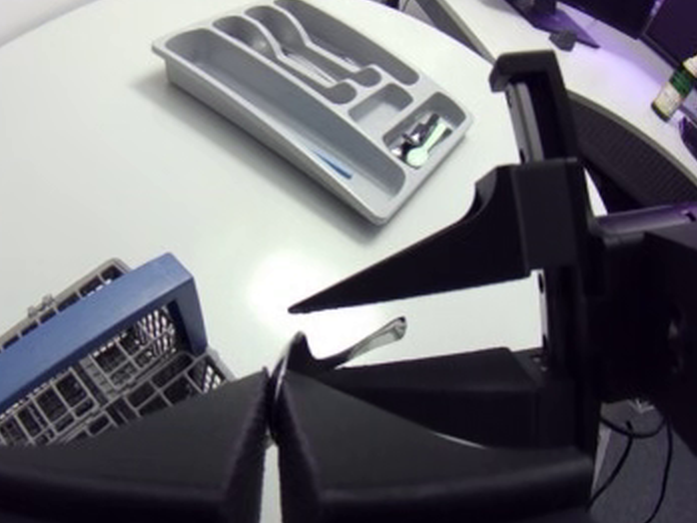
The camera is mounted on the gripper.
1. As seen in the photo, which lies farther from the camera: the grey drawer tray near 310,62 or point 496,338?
The grey drawer tray near 310,62.
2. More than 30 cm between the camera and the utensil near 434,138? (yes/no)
Yes.
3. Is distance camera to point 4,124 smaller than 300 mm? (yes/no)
No.
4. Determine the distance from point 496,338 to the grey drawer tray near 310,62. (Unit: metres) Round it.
Approximately 0.46 m.
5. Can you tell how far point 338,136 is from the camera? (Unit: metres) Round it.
Approximately 0.52 m.
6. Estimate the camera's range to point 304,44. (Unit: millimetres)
Approximately 615 mm.
